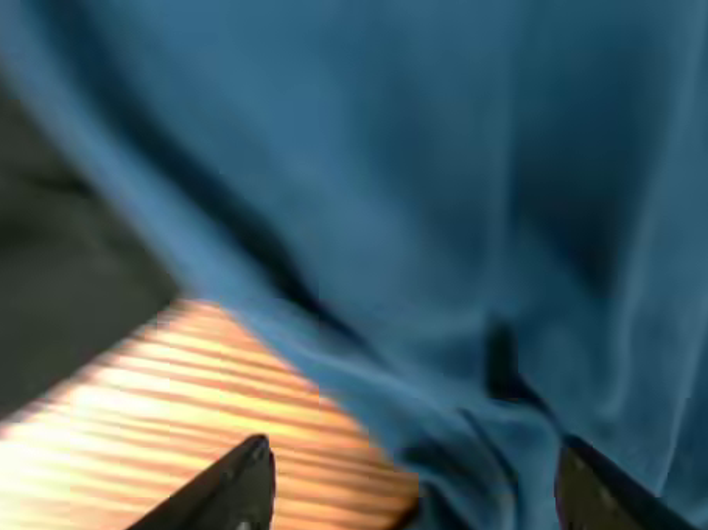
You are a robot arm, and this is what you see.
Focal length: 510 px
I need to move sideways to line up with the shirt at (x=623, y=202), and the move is 6 cm right.
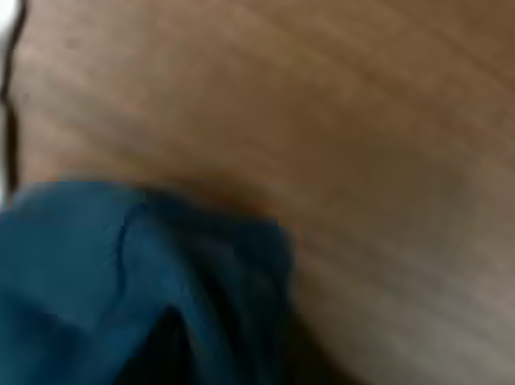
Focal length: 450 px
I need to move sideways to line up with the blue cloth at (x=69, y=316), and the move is 5 cm left.
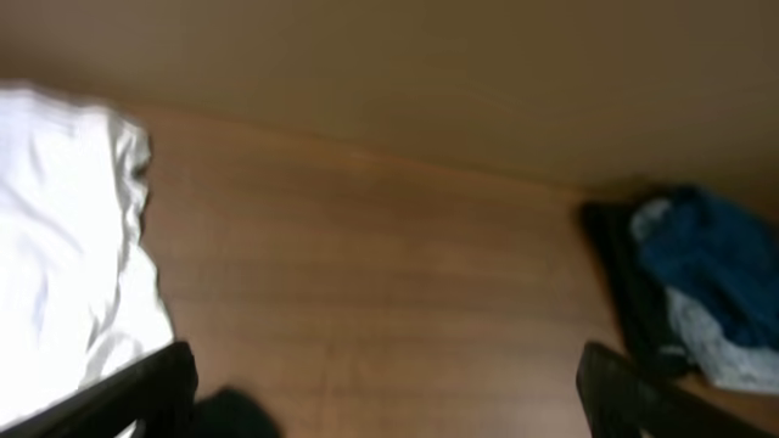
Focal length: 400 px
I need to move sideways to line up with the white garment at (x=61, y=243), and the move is 33 cm left.
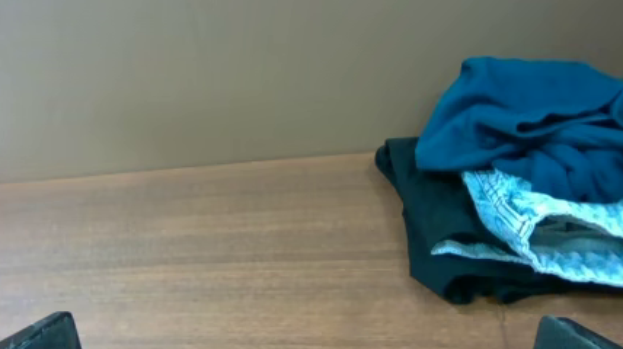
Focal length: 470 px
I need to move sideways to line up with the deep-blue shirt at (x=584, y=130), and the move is 21 cm right.
